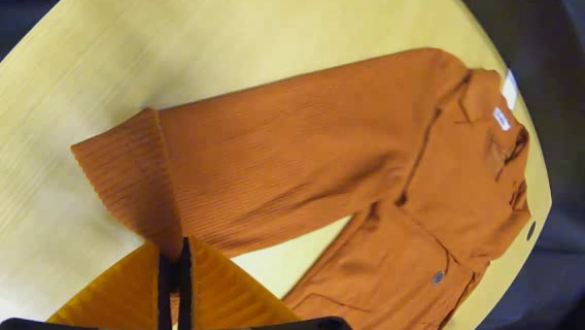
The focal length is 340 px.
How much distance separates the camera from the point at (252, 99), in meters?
0.251 m.

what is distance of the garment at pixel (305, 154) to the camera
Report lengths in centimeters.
27.8 cm.

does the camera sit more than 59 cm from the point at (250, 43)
No.

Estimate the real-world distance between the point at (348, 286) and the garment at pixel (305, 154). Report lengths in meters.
0.167 m.

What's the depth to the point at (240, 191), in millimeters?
256 mm.

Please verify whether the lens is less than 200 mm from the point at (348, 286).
No.

